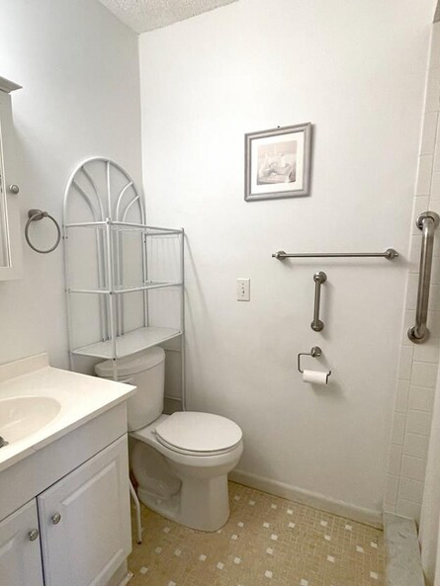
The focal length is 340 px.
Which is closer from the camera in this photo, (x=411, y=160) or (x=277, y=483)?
(x=411, y=160)

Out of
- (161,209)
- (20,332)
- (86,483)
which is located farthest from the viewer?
(161,209)

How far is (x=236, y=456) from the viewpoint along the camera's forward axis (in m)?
1.54

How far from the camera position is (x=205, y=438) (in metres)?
1.57

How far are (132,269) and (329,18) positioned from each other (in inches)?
58.1

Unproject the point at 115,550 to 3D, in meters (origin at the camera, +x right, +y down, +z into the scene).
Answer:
(-0.39, 0.97, 1.19)

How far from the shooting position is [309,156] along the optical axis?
160 cm

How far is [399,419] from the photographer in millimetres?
1499

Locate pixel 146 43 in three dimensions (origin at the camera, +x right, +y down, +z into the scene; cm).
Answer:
(-41, -136, 192)

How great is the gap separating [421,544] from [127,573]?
121cm

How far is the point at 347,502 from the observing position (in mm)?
1664

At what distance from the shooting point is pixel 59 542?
3.12 feet

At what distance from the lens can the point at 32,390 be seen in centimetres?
121

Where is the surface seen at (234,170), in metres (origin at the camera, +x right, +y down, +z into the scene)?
(0.07, -0.62, 1.76)

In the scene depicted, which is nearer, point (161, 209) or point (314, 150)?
point (314, 150)

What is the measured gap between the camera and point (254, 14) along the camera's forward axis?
1670 mm

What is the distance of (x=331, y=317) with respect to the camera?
1.62 metres

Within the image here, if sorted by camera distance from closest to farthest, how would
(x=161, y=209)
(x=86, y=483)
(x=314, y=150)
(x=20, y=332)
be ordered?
(x=86, y=483), (x=20, y=332), (x=314, y=150), (x=161, y=209)

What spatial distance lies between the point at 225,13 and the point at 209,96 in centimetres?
36

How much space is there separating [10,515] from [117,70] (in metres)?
1.98

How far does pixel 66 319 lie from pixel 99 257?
36cm

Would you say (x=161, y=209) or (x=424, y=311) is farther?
(x=161, y=209)

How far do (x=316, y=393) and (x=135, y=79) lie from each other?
196 cm
